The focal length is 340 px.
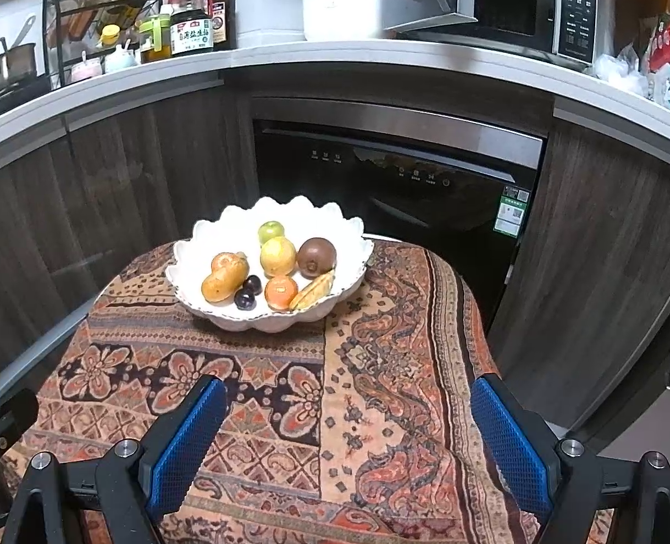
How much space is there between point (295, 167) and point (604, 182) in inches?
23.41

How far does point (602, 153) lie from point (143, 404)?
69.1cm

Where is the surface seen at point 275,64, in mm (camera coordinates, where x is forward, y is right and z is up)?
(583, -123, 418)

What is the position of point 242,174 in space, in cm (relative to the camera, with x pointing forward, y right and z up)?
(79.2, -22.9, 24.0)

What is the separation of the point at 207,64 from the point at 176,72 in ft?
0.255

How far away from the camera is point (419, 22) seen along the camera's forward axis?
45.0 cm

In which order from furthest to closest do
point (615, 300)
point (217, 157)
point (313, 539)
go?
point (217, 157) > point (615, 300) > point (313, 539)

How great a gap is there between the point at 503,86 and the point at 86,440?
711 mm

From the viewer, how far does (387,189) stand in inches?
24.27

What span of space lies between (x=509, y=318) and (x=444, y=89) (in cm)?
44.3

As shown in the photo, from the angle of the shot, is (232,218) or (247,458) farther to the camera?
(232,218)

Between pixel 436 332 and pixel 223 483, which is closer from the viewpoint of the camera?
pixel 223 483

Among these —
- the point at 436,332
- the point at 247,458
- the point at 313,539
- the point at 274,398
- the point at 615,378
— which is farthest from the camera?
the point at 615,378

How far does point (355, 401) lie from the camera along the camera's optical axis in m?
0.330

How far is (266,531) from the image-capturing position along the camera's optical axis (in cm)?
22.2

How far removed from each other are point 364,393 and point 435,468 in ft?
0.361

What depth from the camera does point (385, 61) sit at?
453mm

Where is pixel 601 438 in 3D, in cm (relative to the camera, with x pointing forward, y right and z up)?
(50.1, 57.7, -35.9)

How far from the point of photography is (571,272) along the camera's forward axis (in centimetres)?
48.2

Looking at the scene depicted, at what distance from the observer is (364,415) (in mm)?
319

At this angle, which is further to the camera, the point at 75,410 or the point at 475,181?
the point at 475,181

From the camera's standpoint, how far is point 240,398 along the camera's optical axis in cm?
34.1

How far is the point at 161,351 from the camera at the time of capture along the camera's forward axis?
0.388 m
